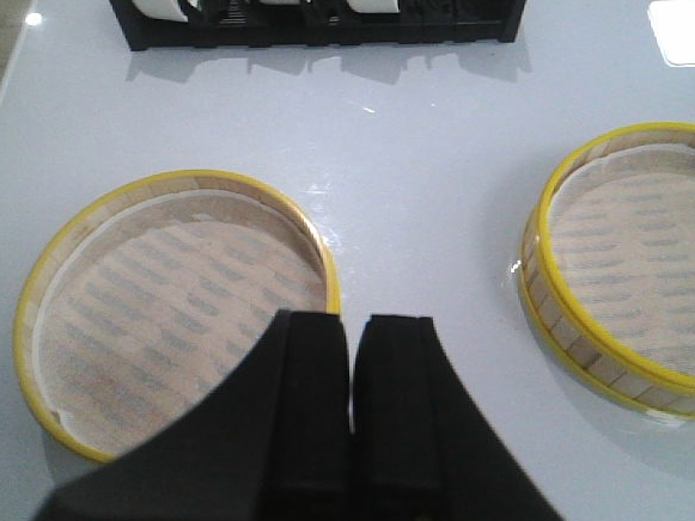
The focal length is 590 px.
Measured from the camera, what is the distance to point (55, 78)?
596 millimetres

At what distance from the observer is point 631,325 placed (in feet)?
1.375

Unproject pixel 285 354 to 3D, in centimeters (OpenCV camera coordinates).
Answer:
(-1.0, 1.5, 9.8)

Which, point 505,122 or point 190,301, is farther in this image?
point 505,122

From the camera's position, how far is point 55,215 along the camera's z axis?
52.1 cm

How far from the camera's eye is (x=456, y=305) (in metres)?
0.467

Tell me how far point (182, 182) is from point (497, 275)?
0.264 m

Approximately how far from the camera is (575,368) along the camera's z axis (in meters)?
0.424

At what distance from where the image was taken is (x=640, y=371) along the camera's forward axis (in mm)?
373

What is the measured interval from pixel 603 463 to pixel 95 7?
660 mm

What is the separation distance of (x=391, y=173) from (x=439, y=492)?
0.469 metres

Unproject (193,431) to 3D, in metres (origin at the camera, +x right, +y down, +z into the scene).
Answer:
(-0.020, 0.022, 0.077)

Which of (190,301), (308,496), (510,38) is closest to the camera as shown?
(308,496)

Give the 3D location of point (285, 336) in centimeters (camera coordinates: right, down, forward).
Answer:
(-1.1, 1.3, 10.3)

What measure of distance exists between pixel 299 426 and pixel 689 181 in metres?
0.492

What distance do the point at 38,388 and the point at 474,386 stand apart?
0.297 m

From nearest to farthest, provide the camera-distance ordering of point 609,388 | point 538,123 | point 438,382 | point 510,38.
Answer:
point 438,382, point 609,388, point 538,123, point 510,38

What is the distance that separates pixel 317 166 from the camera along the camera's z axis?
0.535 m

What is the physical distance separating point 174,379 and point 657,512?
0.337 m

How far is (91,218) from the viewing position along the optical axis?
1.476 feet

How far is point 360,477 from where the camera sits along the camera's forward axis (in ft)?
0.252

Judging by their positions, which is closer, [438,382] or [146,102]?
[438,382]

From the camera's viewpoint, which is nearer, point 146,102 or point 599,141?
point 599,141
